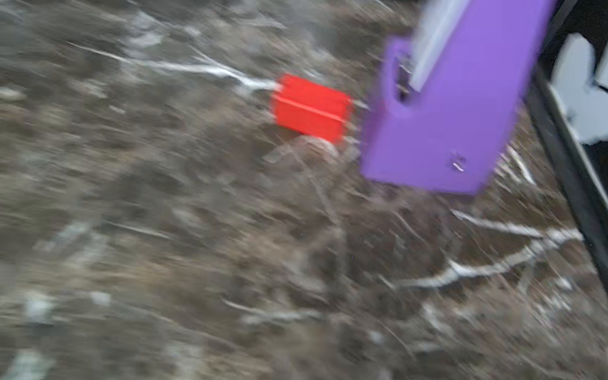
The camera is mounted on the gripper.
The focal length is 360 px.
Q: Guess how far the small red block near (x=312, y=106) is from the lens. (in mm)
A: The depth is 294 millimeters.
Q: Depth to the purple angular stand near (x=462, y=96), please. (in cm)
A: Looks like 22.6 centimeters.
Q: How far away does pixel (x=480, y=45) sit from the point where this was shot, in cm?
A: Somewhere near 20.1 centimeters.
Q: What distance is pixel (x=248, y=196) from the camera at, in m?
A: I'd say 0.282 meters.
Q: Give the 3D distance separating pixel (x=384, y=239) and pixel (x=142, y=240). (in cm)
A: About 16.6 centimeters.
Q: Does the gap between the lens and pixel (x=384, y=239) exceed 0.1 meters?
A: Yes.
